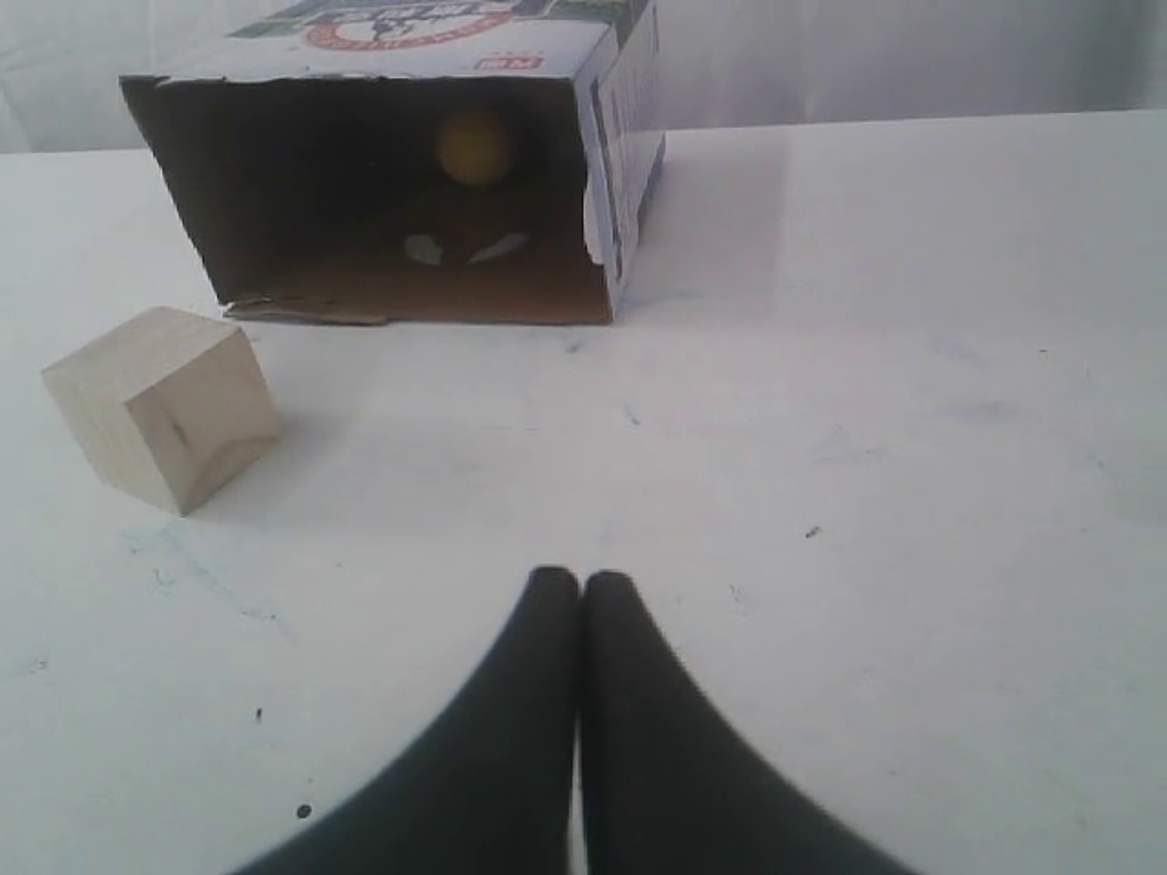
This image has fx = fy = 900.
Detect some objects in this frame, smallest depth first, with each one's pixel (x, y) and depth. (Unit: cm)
1. wooden block: [166, 407], 37.3 cm
2. open cardboard box: [296, 155], 57.6 cm
3. orange ball: [476, 146], 62.5 cm

